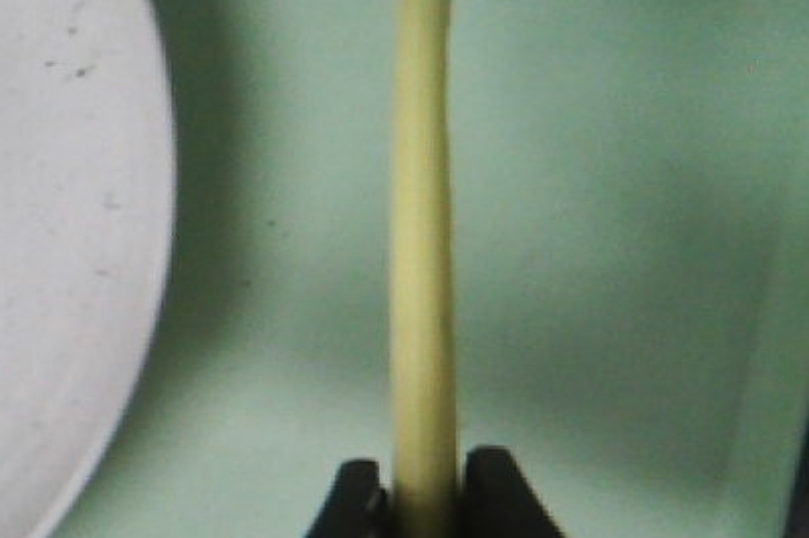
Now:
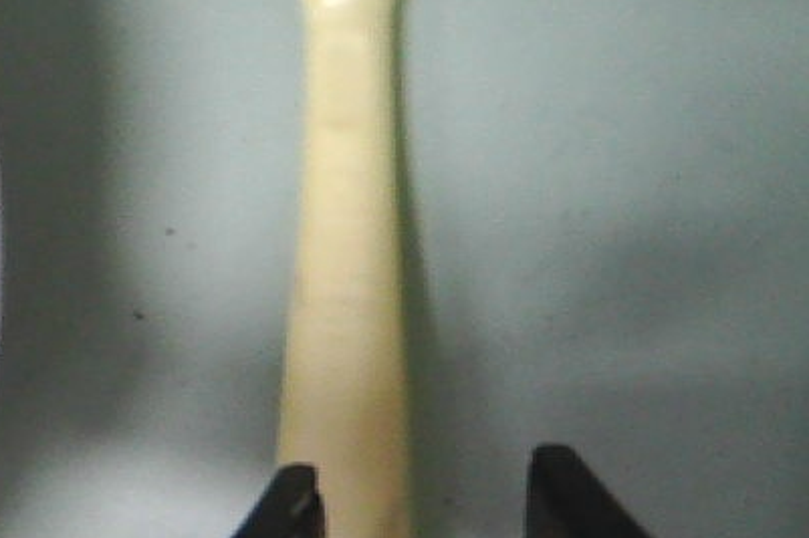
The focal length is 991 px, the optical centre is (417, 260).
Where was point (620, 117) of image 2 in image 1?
[594, 149]
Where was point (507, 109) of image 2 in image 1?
[514, 142]
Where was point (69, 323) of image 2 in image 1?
[196, 289]
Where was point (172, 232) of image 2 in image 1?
[273, 225]
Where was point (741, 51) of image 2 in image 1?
[678, 104]
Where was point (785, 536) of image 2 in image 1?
[714, 456]
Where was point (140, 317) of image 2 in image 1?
[247, 286]
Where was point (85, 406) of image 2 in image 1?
[205, 350]
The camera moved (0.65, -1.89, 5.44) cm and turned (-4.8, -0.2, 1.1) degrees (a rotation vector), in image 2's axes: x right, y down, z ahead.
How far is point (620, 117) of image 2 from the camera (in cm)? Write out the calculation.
Same point in image 1: (594, 149)
Lens distortion: small
Corrected for the turn = (594, 149) rotated by (4.8, 0.2, -1.1) degrees = (597, 60)
Shift in y = 60 - 117 = -57 px
Pixels from centre = 60 - 260 = -200 px
Depth = (focal length * move down - pixels from centre * move ahead) / shift = (991 * (-1.89) - (-200) * 5.44) / (-57) = (-1872.99 - (-1088)) / (-57) = -784.99 / (-57) = 13.8 cm
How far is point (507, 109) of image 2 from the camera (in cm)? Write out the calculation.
Same point in image 1: (514, 142)
Lens distortion: small
Corrected for the turn = (514, 142) rotated by (4.8, 0.2, -1.1) degrees = (516, 55)
Shift in y = 55 - 109 = -54 px
Pixels from centre = 55 - 260 = -205 px
Depth = (focal length * move down - pixels from centre * move ahead) / shift = (991 * (-1.89) - (-205) * 5.44) / (-54) = (-1872.99 - (-1115.2)) / (-54) = -757.79 / (-54) = 14.0 cm
